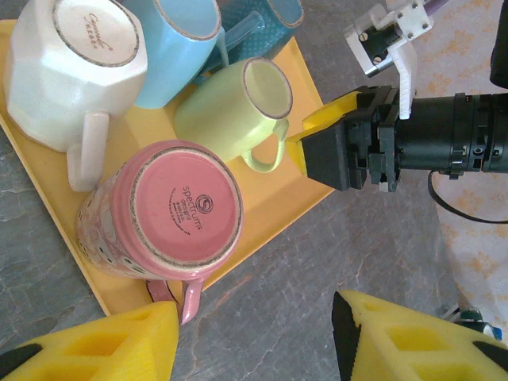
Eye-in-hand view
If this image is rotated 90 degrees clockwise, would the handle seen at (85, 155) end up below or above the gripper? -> above
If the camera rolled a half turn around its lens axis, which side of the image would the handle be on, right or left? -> right
